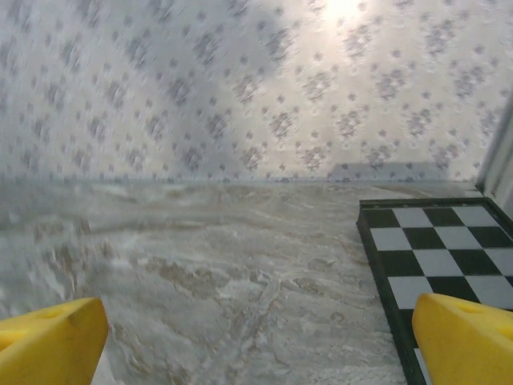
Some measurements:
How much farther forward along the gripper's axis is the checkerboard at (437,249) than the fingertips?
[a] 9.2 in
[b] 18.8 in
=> a
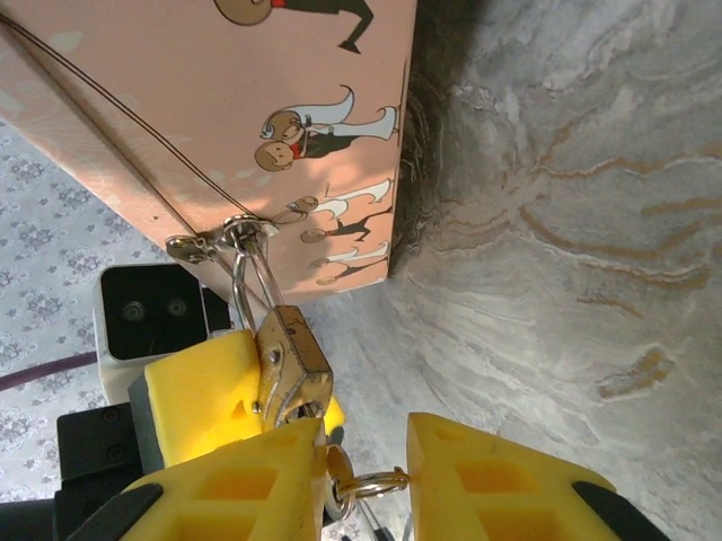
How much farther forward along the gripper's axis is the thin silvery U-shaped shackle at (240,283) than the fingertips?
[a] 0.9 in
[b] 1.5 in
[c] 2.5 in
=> c
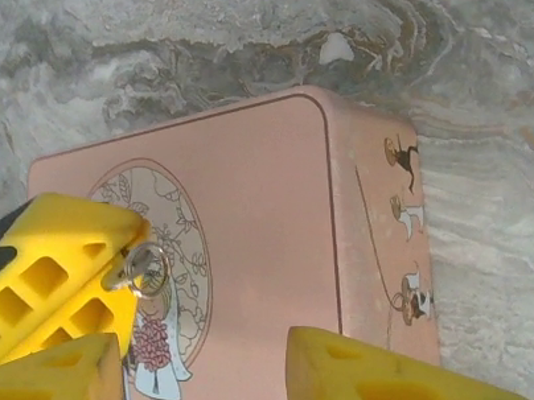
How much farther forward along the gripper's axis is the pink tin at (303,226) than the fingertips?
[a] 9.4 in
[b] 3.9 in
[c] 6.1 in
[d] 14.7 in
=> b
